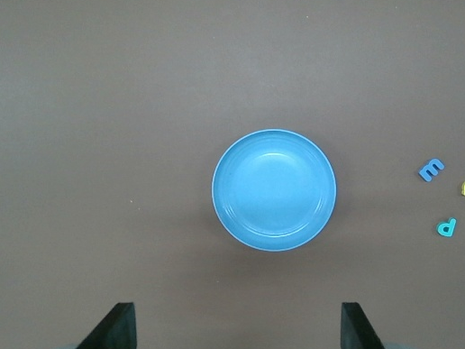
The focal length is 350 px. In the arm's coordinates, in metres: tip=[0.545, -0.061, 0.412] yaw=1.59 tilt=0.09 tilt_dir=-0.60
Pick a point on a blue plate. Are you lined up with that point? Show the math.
Blue plate: at (273, 180)
Spot straight below the gripper: (268, 175)
Offset right in the picture ≈ 0.008 m
Offset up in the picture ≈ -0.009 m
Picture right, in the arm's axes = (cos(yaw), sin(yaw)) = (cos(1.59), sin(1.59)) = (-0.019, 1.000)
Picture up, in the arm's axes = (-sin(yaw), cos(yaw)) = (-1.000, -0.019)
Move = offset right · picture right + offset up · picture up = 0.008 · (-0.019, 1.000) + (-0.009) · (-1.000, -0.019) = (0.009, 0.008) m
New position = tip + move = (0.545, -0.061) + (0.009, 0.008) = (0.554, -0.053) m
Distance to move = √(0.009² + 0.008²) = 0.012 m
Lined up (within 0.02 m)? 0.012 < 0.02, so yes
